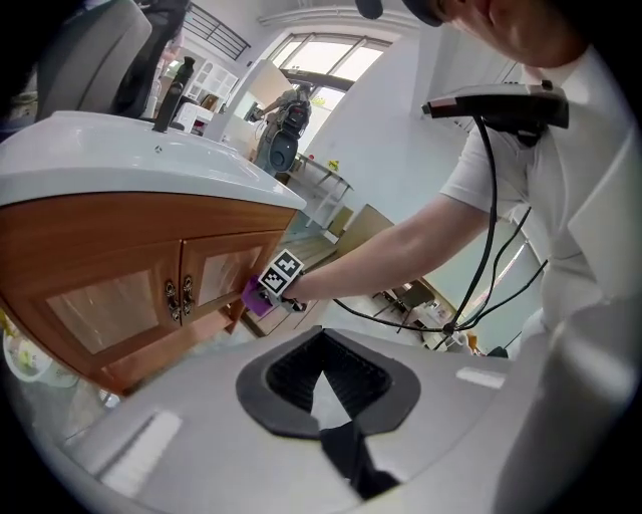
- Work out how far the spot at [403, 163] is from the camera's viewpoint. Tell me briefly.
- It's about 2.05 m away.
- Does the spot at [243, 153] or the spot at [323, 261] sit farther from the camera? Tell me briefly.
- I'd go with the spot at [243, 153].
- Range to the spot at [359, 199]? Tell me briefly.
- Close to 2.44 m.
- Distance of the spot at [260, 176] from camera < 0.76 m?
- yes
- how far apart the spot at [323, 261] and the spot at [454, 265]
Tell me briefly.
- Estimated: 2.04 m.
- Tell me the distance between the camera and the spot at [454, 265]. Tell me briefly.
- Its depth is about 1.89 m.
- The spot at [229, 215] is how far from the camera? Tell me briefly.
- I'd say 0.24 m.
